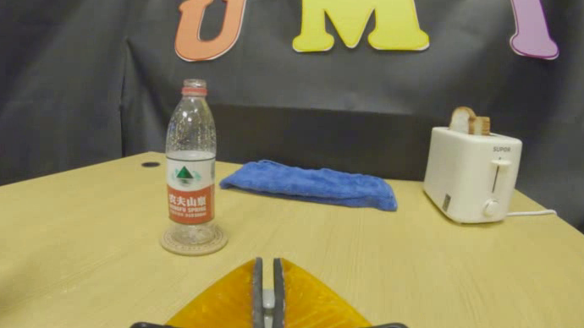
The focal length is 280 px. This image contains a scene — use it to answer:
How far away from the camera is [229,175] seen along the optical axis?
0.619m

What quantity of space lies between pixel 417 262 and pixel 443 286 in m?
0.061

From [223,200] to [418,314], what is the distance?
40.3cm

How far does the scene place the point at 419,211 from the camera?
0.468 metres

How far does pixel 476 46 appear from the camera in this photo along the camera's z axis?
1.543ft

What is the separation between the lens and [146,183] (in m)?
0.548

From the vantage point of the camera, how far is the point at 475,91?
510 millimetres

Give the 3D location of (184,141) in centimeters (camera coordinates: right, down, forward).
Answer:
(-11.8, -2.7, 27.8)

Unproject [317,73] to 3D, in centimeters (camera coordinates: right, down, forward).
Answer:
(7.0, -26.3, 66.3)

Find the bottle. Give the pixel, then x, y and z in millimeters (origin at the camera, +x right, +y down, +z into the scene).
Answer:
(190, 167), at (-113, 6, 287)

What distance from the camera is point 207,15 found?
0.758 meters

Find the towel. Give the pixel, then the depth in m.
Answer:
[312,184], 0.557 m

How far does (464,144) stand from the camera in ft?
1.257

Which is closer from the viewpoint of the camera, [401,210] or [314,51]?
[401,210]

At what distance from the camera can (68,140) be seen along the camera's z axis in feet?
2.406

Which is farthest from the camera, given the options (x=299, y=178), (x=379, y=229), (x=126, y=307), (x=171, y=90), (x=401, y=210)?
(x=171, y=90)

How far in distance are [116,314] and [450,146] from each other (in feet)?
1.824

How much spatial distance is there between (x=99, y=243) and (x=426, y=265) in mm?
428

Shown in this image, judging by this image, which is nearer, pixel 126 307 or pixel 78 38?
pixel 126 307
